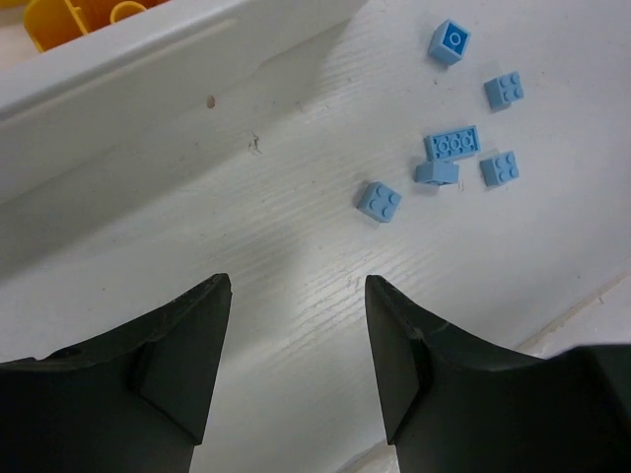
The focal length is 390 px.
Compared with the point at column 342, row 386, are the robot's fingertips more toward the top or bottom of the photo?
top

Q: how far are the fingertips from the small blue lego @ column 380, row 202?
7.1 cm

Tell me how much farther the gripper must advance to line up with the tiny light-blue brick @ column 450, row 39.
13.0 cm

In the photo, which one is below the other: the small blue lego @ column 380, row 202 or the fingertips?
the fingertips

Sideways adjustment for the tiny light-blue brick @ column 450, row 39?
7.7 cm to the right

